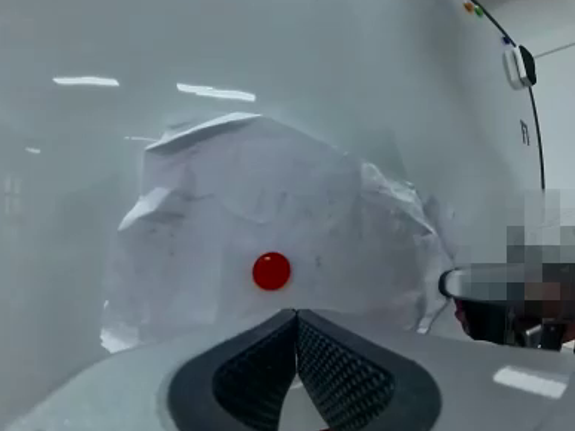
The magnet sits 177 millimeters from the camera.
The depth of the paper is 173 millimeters.
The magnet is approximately 30 millimeters in width.
